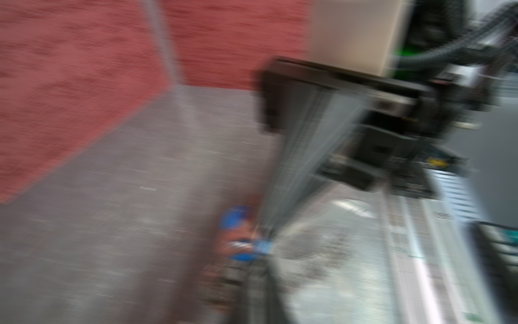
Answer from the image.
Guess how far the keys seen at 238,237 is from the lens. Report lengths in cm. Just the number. 8.9
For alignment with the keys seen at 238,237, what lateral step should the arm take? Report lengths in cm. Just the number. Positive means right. -0.9
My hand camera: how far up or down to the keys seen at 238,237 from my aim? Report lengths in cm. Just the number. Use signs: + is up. 1.6
